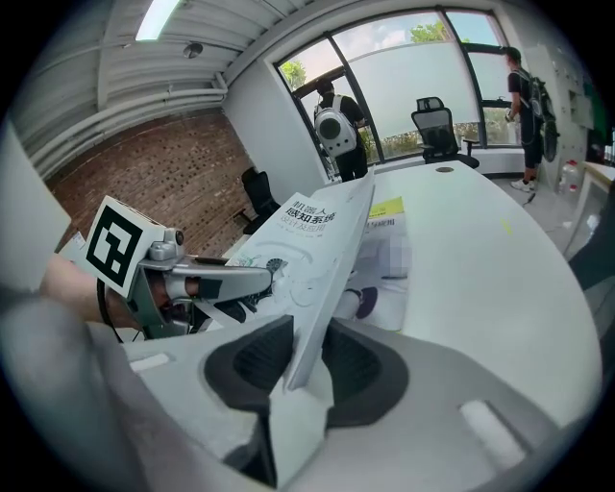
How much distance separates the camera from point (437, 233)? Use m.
Maybe 0.174 m.

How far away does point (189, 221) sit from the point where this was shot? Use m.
Around 1.483 m.

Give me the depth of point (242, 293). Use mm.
About 137 mm.

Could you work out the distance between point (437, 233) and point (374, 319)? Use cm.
About 16.4 cm apart.

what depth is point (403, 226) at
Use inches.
I'd estimate 8.0 in.

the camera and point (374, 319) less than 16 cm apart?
Yes

